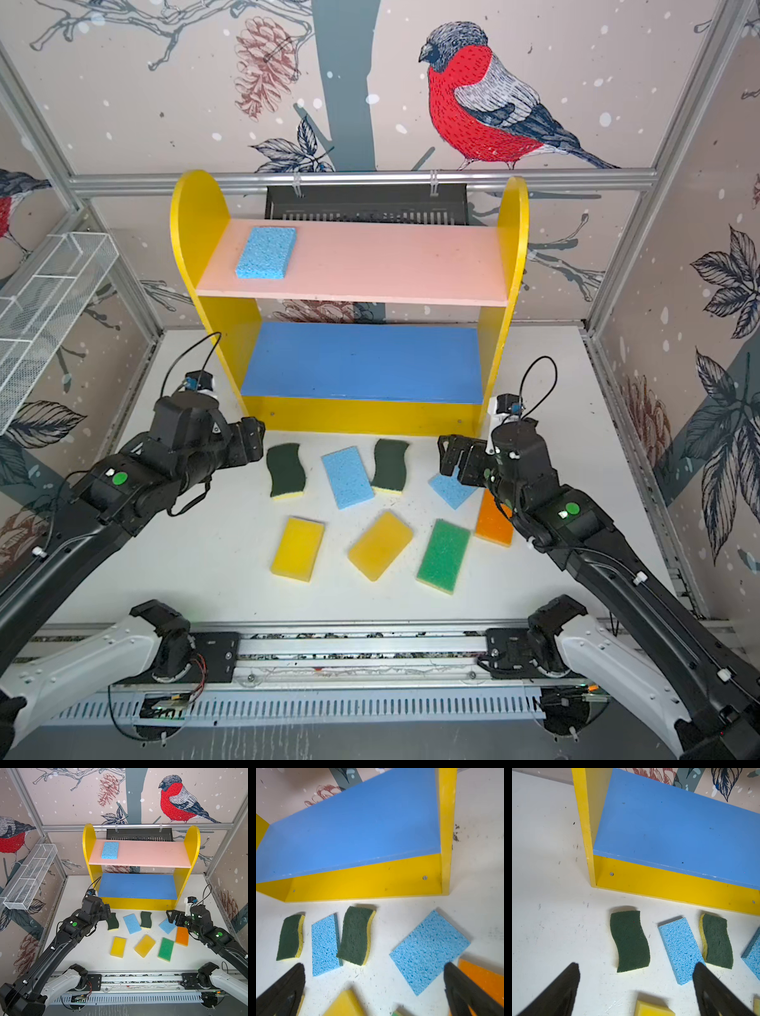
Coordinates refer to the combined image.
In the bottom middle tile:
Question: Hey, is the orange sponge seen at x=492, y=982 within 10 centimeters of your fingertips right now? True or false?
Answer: false

